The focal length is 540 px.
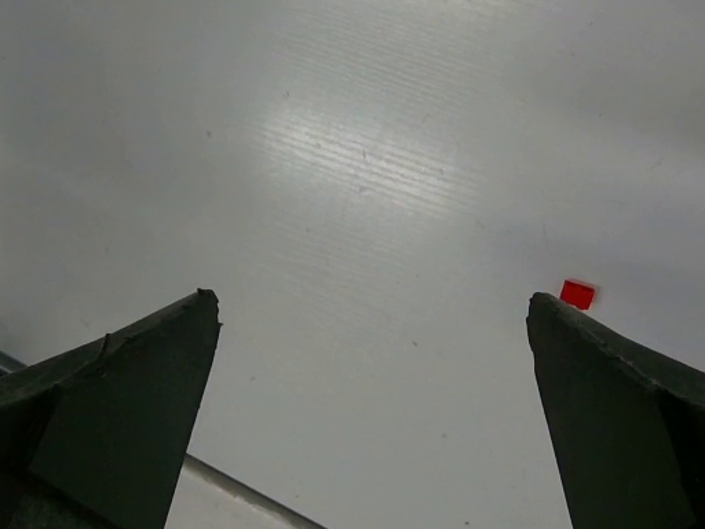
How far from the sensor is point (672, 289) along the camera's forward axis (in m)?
0.260

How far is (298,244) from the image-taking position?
345mm

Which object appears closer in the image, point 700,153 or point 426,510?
point 700,153

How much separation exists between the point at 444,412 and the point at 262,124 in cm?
21.2

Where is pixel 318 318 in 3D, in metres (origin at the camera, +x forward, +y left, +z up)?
(0.361, 0.022, -0.035)

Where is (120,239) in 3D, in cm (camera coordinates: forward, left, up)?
(41.1, 17.1, 1.9)

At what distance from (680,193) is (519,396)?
0.146 m

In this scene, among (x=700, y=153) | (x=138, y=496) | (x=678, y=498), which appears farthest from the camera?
(x=700, y=153)

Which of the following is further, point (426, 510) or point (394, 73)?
point (426, 510)

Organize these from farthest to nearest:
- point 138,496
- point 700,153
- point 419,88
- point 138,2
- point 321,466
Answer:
point 321,466 → point 138,2 → point 419,88 → point 700,153 → point 138,496

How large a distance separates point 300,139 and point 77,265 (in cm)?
23.7

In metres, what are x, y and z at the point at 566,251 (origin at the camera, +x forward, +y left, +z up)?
(0.276, -0.112, 0.007)

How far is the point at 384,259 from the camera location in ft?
1.059

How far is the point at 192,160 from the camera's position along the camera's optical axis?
1.166 feet

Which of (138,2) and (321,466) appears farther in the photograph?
(321,466)

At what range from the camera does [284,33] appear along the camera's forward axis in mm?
296

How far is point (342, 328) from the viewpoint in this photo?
0.356 metres

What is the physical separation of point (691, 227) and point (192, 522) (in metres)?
0.470

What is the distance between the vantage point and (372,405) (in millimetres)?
369

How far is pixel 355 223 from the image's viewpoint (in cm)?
32.2

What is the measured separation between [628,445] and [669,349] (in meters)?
0.224

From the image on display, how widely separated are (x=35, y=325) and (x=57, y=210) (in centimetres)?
13.0

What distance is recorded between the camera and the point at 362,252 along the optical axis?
32.8 cm
